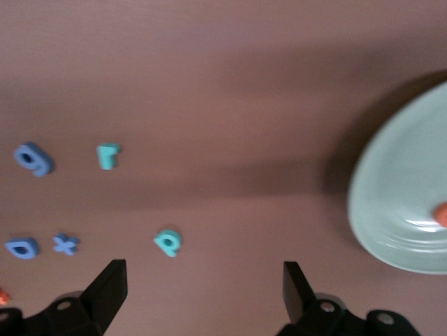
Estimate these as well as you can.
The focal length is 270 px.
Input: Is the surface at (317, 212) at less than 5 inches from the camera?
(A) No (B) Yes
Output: (A) No
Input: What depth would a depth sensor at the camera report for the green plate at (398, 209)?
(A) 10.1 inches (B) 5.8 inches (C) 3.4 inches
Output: (A) 10.1 inches
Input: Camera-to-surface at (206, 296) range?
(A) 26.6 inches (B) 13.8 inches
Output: (B) 13.8 inches
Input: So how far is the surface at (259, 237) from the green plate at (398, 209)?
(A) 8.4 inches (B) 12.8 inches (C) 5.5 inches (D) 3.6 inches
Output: (C) 5.5 inches
